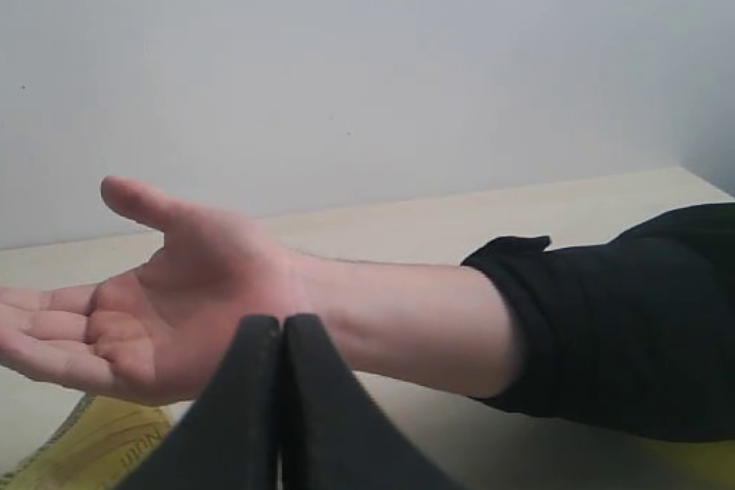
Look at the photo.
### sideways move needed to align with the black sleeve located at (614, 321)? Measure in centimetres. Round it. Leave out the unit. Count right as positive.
15

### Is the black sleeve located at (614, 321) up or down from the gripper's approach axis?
down

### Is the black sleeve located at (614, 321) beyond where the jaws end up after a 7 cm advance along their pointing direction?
yes

